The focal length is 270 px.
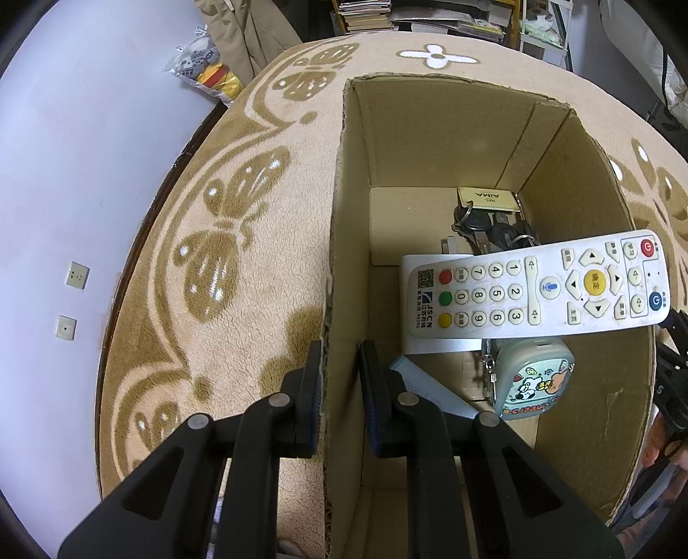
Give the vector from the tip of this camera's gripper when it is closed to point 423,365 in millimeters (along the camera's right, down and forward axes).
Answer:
(56, 22, 36)

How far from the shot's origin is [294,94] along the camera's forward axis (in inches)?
11.68

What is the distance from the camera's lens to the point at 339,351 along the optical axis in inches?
3.44

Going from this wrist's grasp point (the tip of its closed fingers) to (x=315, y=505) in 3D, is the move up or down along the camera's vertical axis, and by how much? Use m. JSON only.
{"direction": "down", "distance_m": 0.141}

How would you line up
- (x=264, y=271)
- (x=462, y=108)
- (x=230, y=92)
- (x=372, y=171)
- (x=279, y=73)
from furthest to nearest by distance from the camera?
(x=230, y=92), (x=279, y=73), (x=264, y=271), (x=372, y=171), (x=462, y=108)

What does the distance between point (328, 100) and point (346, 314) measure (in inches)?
11.13

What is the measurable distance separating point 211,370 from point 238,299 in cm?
7.1

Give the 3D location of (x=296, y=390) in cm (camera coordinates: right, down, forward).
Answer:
(-1.5, 3.7, 8.4)

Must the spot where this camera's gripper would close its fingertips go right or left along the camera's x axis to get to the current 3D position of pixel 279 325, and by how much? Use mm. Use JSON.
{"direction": "left", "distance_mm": 47}

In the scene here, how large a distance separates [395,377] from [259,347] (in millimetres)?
141

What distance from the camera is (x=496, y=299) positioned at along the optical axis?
0.385ft

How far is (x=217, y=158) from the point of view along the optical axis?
29.5 cm

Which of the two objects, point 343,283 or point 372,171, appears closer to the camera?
point 343,283

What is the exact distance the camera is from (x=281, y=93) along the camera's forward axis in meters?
0.31

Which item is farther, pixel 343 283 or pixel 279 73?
pixel 279 73

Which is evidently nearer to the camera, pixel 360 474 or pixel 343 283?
pixel 343 283

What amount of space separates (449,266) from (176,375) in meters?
0.26

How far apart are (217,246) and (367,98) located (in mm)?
197

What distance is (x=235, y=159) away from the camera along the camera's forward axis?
28.2 cm

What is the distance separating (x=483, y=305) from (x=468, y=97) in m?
0.12

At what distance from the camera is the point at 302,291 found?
8.08 inches

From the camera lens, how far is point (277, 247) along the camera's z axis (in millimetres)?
223

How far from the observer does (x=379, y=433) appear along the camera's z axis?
6.6 centimetres

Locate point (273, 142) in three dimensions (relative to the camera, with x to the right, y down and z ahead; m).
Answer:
(-0.077, -0.160, 0.270)

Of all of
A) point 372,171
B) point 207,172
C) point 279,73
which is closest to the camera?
point 372,171

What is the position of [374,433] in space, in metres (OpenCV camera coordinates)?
(0.010, 0.044, 0.068)

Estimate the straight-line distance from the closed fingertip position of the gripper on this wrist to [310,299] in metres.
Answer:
0.08
